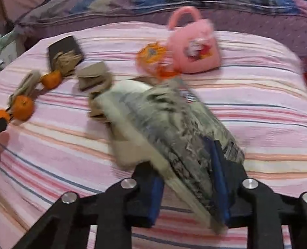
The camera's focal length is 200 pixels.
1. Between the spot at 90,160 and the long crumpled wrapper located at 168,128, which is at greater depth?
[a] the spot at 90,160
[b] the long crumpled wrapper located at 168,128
a
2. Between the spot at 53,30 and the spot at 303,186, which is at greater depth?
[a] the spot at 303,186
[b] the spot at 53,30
b
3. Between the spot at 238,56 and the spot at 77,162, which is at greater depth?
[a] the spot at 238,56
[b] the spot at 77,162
a
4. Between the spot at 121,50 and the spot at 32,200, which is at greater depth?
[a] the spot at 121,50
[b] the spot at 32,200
a
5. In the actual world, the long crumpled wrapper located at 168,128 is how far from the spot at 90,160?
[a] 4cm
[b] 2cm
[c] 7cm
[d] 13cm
d
